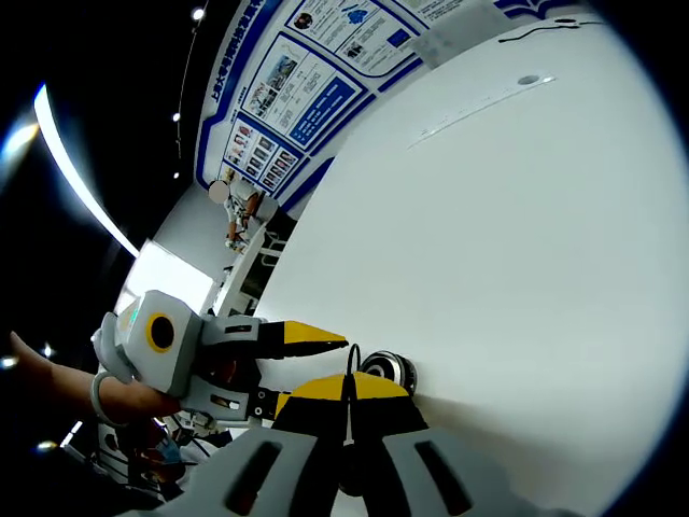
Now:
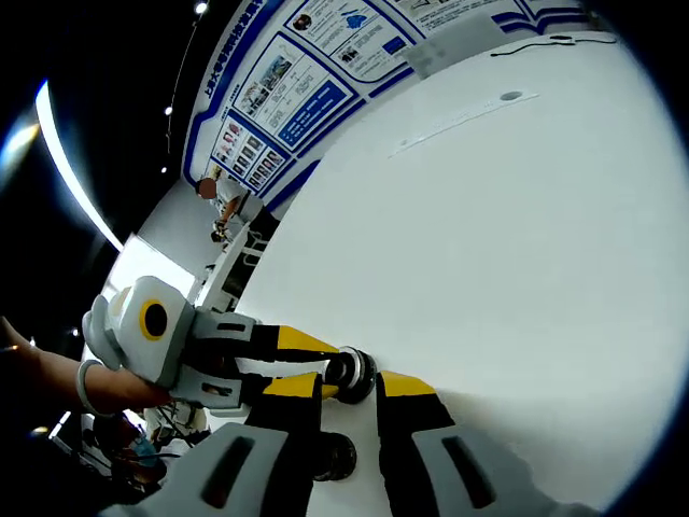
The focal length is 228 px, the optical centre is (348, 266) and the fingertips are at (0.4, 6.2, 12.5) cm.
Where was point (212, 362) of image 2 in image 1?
[224, 368]
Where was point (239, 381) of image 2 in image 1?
[246, 394]
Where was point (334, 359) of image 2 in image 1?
[368, 363]
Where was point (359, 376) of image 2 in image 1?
[398, 382]
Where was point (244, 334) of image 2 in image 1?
[251, 334]
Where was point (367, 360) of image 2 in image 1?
[406, 365]
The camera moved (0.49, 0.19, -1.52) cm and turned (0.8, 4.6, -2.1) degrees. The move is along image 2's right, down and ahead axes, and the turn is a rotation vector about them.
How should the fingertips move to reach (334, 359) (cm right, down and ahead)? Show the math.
In image 1: (368, 363)
Lens distortion: too large to triangulate
Estimated depth ≈ 16.1 cm
Right of the camera ≈ -1.1 cm
Down from the camera ≈ 7.0 cm
From the fingertips = (right, down, depth) − fingertips = (-1.1, 7.0, 16.1) − (0.4, 6.2, 12.5) = (-1.5, 0.8, 3.6) cm
Would closing now pinch that exact spot? no
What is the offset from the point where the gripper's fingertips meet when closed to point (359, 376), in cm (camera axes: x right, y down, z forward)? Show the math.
In image 1: (398, 382)
Lens distortion: too large to triangulate
Estimated depth ≈ 14.3 cm
Right of the camera ≈ 0.8 cm
Down from the camera ≈ 7.5 cm
From the fingertips = (right, down, depth) − fingertips = (0.8, 7.5, 14.3) − (0.4, 6.2, 12.5) = (0.4, 1.3, 1.8) cm
Would closing now pinch that exact spot? no
